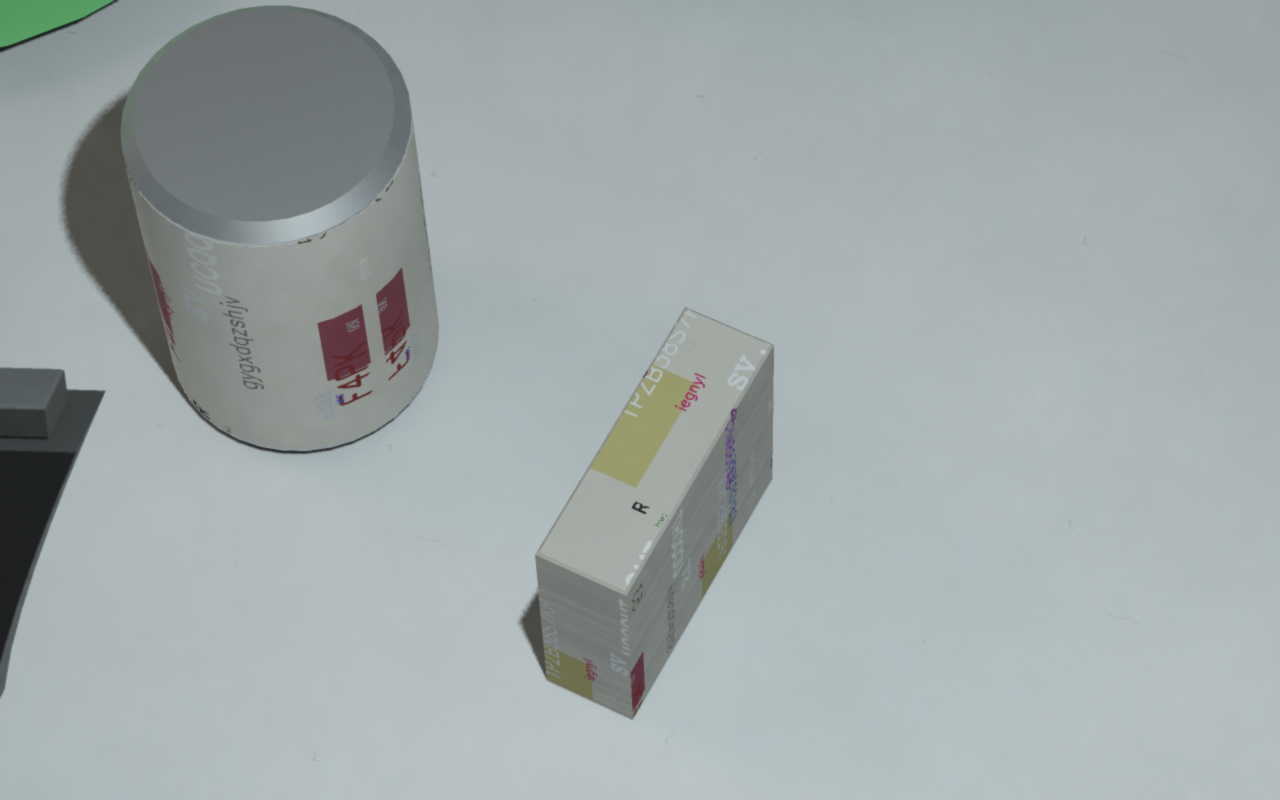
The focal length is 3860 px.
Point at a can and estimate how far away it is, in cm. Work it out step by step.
Pixel: (284, 225)
Edges: (145, 246), (423, 209)
Span in the image = √((423 - 145)² + (246 - 209)²) = 280 px
Physical span ≈ 7.2 cm
Distance from the camera = focal length · physical span / span in the image = 3860 · 7.2 / 280 = 99.3 cm
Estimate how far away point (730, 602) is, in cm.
102.5
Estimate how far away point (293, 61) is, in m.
0.984
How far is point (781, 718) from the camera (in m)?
1.007
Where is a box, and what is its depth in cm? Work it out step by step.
Pixel: (657, 512)
Edges: (556, 683), (756, 338)
Span in the image = √((756 - 556)² + (683 - 338)²) = 399 px
Physical span ≈ 10.6 cm
Distance from the camera = focal length · physical span / span in the image = 3860 · 10.6 / 399 = 102.5 cm
